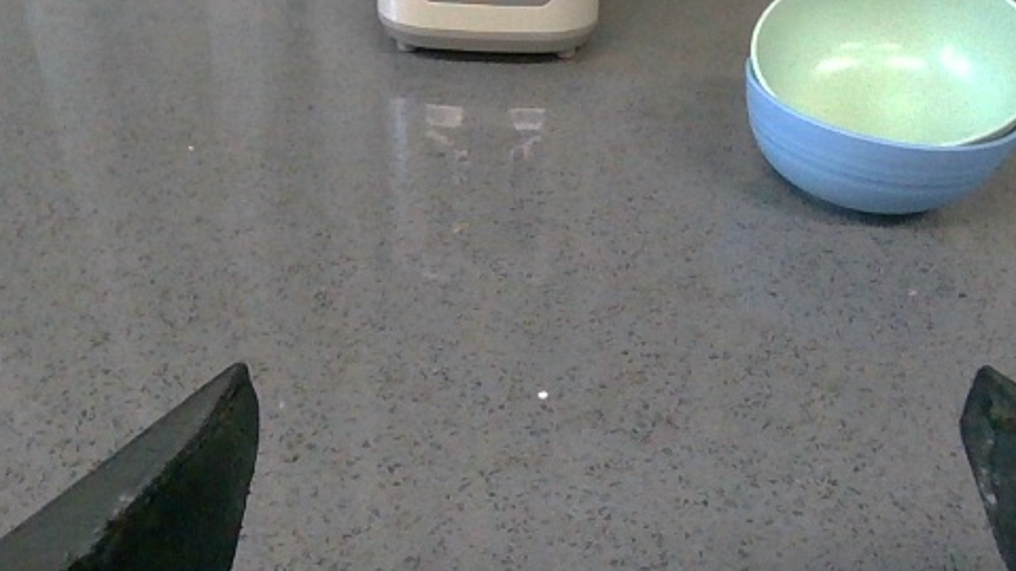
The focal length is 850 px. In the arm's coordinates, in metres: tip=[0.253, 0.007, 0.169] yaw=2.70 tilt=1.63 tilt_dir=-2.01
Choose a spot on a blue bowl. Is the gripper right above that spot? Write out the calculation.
Blue bowl: pixel (847, 168)
Spot straight below the gripper: below the picture
Error right in the picture ≈ 0.141 m
Error up in the picture ≈ 0.267 m
Picture right, in the arm's axes = (cos(yaw), sin(yaw)) = (cos(2.70), sin(2.70)) = (-0.904, 0.427)
Picture up, in the arm's axes = (-sin(yaw), cos(yaw)) = (-0.427, -0.904)
Move = error right × picture right + error up × picture up = 0.141 × (-0.904, 0.427) + 0.267 × (-0.427, -0.904) = (-0.241, -0.181) m
Goal = tip + move = (0.253, 0.007) + (-0.241, -0.181) = (0.012, -0.174) m
Length of the move = √((-0.241)² + (-0.181)²) = 0.301 m
Lined up (within 0.02 m)? 0.301 ≥ 0.02, so no
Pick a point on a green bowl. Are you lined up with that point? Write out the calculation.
Green bowl: pixel (902, 52)
Spot straight below the gripper: below the picture
Error right in the picture ≈ 0.199 m
Error up in the picture ≈ 0.363 m
Picture right, in the arm's axes = (cos(yaw), sin(yaw)) = (cos(2.70), sin(2.70)) = (-0.904, 0.427)
Picture up, in the arm's axes = (-sin(yaw), cos(yaw)) = (-0.427, -0.904)
Move = error right × picture right + error up × picture up = 0.199 × (-0.904, 0.427) + 0.363 × (-0.427, -0.904) = (-0.335, -0.243) m
Goal = tip + move = (0.253, 0.007) + (-0.335, -0.243) = (-0.082, -0.236) m
Length of the move = √((-0.335)² + (-0.243)²) = 0.414 m
Lined up (within 0.02 m)? 0.414 ≥ 0.02, so no
